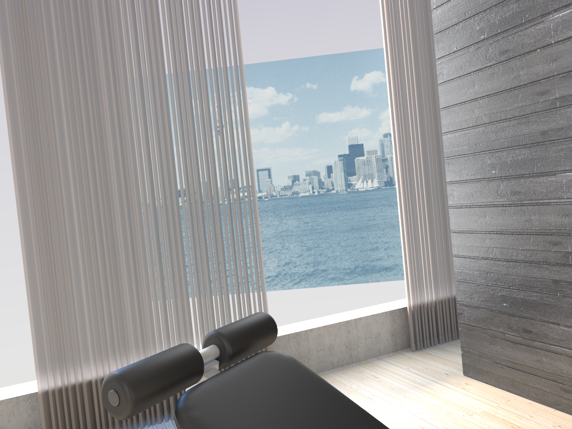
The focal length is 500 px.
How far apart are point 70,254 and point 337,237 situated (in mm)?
29879

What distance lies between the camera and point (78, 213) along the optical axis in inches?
87.6

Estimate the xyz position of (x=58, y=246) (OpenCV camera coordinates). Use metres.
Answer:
(-1.01, 0.14, 2.21)

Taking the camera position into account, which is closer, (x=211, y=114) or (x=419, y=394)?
(x=419, y=394)

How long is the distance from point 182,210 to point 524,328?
1674mm

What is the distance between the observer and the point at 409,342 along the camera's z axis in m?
3.12

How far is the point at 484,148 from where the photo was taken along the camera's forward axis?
2318mm

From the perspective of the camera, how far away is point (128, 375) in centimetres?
83

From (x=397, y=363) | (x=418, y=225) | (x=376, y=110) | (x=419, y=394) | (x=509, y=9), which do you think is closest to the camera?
(x=509, y=9)

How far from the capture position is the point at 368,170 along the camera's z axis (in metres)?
31.4

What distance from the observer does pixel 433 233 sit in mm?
3111

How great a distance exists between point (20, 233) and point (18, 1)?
100 centimetres

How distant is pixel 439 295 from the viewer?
3125 millimetres

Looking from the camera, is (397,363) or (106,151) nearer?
(106,151)

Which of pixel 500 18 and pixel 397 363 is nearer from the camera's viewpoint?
pixel 500 18

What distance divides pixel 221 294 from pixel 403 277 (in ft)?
99.3

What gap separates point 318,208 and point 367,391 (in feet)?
96.2

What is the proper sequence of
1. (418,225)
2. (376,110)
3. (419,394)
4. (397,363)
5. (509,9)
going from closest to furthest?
(509,9)
(419,394)
(397,363)
(418,225)
(376,110)

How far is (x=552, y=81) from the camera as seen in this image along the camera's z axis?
198 centimetres

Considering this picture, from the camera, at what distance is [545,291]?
211 centimetres

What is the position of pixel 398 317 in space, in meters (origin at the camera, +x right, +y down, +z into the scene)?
(0.70, 0.64, 3.08)

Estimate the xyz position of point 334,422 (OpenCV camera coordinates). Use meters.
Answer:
(0.09, 0.39, 0.93)

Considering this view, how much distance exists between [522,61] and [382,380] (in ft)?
5.54
